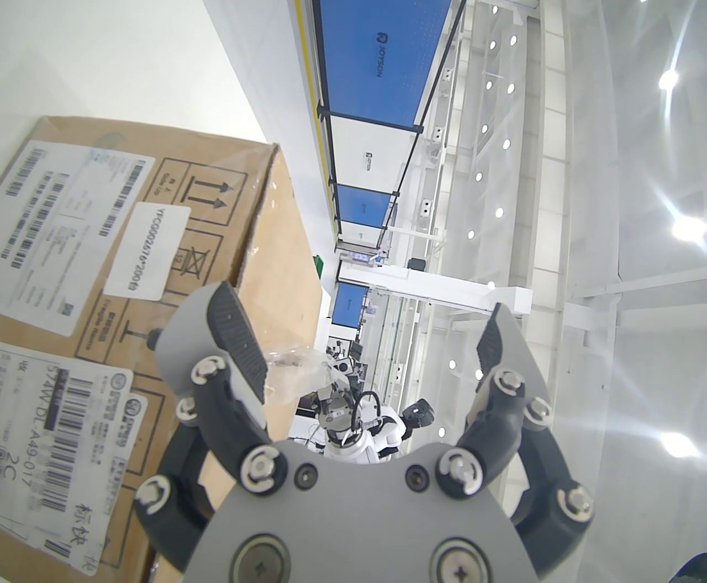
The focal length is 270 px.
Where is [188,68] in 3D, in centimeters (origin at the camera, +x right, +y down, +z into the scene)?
(-18.0, -23.2, 25.6)

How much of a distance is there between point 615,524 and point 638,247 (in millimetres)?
3638

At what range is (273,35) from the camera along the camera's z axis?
1.578 m

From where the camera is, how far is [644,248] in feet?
10.288

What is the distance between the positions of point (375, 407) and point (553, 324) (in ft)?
17.011

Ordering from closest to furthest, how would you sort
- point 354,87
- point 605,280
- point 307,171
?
point 354,87 → point 307,171 → point 605,280

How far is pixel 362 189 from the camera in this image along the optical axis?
4028 mm

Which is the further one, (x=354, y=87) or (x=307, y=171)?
(x=307, y=171)

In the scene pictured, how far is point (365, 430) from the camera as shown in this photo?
473mm

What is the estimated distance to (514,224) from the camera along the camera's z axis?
16.537 feet

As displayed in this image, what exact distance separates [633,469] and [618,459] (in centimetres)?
23.6

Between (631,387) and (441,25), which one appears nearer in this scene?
(441,25)

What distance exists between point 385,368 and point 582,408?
4022 millimetres

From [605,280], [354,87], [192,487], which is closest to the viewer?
[192,487]

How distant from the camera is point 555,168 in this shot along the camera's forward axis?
14.805 ft

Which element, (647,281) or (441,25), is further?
(647,281)

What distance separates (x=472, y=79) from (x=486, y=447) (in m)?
8.527

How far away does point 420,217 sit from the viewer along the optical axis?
251.53 inches

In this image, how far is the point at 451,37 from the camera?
73.66 inches

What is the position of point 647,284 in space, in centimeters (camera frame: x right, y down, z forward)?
(361.9, -9.1, 306.2)

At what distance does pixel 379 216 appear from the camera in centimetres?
471.5

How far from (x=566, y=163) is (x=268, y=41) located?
205.43 inches

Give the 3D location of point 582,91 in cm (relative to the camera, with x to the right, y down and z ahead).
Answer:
(387.3, -350.2, 418.7)
